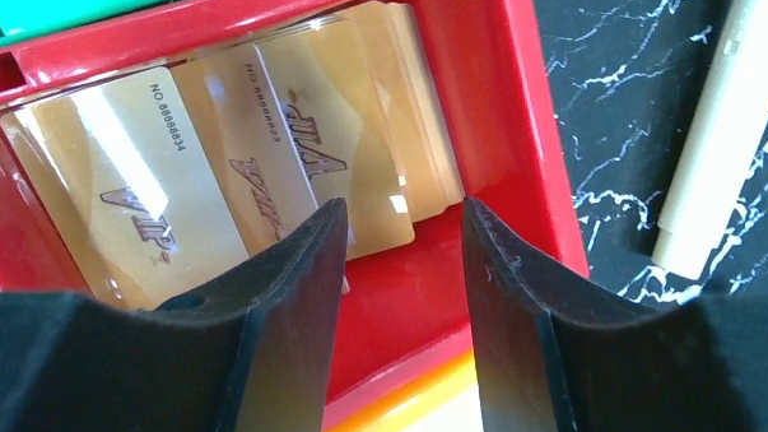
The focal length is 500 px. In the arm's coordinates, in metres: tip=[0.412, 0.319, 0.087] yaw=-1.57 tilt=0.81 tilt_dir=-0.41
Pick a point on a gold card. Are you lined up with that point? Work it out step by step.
Gold card: pixel (111, 157)
Spot straight below the gripper: (363, 183)
Gap right in the image: about -0.083 m
Gap up in the image: about 0.012 m
Image right, in the arm's axes = (cos(yaw), sin(yaw)) = (cos(-1.57), sin(-1.57)) = (0.001, -1.000)
Image up, in the arm's axes = (-sin(yaw), cos(yaw)) = (1.000, 0.001)
Move = gap right * image right + gap up * image up = -0.083 * (0.001, -1.000) + 0.012 * (1.000, 0.001) = (0.012, 0.083) m
Target = tip + move = (0.412, 0.319) + (0.012, 0.083) = (0.424, 0.402) m
Length of the move = sqrt(0.012^2 + 0.083^2) = 0.084 m
Lined up (within 0.02 m)? 0.084 >= 0.02, so no
